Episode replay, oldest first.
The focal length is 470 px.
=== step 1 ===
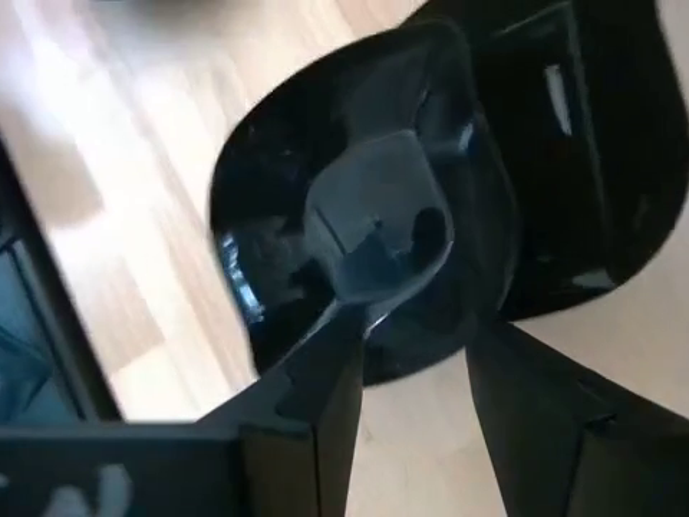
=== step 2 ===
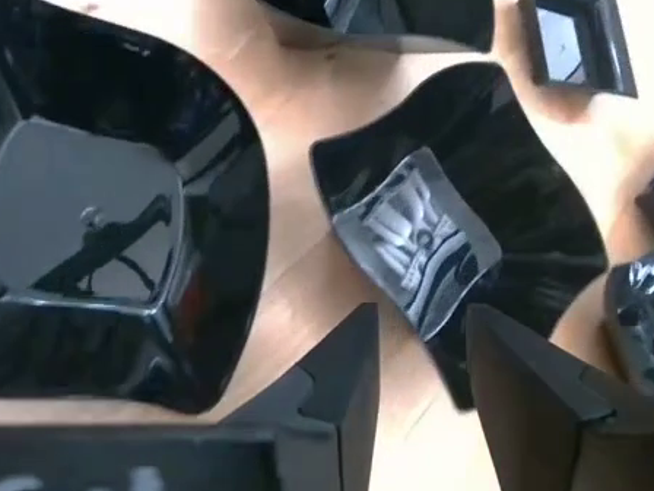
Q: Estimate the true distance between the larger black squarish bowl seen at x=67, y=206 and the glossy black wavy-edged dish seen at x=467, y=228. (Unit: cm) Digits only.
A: 12.5
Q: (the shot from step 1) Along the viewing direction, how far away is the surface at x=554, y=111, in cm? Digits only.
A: 9.9
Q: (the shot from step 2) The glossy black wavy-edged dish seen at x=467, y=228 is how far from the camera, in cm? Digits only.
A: 16.9
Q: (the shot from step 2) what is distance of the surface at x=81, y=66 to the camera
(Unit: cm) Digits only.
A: 12.8
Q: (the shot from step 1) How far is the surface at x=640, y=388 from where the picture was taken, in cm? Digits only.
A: 13.8
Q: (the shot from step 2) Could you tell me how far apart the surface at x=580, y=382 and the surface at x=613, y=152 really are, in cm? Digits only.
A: 21.6
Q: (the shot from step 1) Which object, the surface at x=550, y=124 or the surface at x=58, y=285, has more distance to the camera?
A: surface at x=58, y=285
